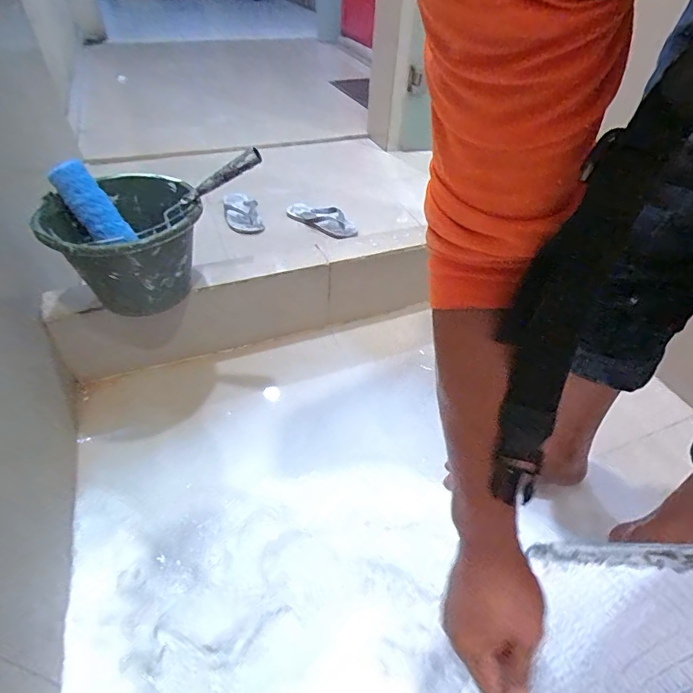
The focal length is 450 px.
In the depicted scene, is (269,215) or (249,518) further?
(269,215)

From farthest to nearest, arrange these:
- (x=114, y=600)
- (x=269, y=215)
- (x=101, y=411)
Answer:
1. (x=269, y=215)
2. (x=101, y=411)
3. (x=114, y=600)

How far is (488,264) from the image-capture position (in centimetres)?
31.9

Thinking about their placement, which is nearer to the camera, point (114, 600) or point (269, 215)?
point (114, 600)

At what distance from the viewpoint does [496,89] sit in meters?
0.24

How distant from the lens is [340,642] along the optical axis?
57.8 cm

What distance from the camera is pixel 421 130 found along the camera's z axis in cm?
161.8

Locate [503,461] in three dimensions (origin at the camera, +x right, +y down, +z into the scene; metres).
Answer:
(0.121, 0.089, 0.344)

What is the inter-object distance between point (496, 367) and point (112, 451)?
671 mm

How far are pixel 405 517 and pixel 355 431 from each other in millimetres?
180

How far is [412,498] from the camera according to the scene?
2.374 ft

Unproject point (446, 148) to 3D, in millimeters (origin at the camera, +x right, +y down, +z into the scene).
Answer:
(65, -129, 290)

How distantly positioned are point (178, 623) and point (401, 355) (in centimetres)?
59.3

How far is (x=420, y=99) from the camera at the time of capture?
1.59 meters

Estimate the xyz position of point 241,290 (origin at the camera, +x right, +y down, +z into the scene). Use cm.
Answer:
(-20.3, -10.8, 85.9)

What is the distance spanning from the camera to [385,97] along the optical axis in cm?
160.6

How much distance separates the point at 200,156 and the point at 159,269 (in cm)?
131.4

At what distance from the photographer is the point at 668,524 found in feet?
1.86

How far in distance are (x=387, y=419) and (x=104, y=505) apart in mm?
482

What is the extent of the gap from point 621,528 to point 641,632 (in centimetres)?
24.6

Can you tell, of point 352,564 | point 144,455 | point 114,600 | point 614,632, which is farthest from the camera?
point 144,455

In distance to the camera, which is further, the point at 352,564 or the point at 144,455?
the point at 144,455

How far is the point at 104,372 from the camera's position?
85.7cm
